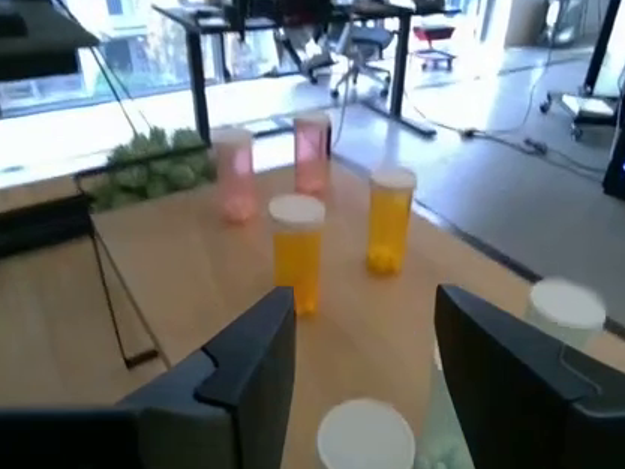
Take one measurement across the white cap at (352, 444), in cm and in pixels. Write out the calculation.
Real span: about 2.5 cm
Edge pixels: (318, 444), (414, 444)
Span in the image = 414 - 318 = 96 px
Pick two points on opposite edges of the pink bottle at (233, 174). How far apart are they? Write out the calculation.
Real span: about 6.3 cm
Edge pixels: (231, 129), (237, 222)
Span in the image = sqrt((237 - 231)^2 + (222 - 129)^2) = 93 px
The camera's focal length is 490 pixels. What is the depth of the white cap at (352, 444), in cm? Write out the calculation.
Depth = focal length * real span / span in the image = 490 * 2.5 / 96 = 12.8 cm
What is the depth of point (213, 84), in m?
3.81
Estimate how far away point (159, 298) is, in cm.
26.2
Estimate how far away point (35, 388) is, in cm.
38.4
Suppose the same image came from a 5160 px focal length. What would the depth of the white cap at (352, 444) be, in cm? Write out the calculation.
Depth = focal length * real span / span in the image = 5160 * 2.5 / 96 = 134.4 cm
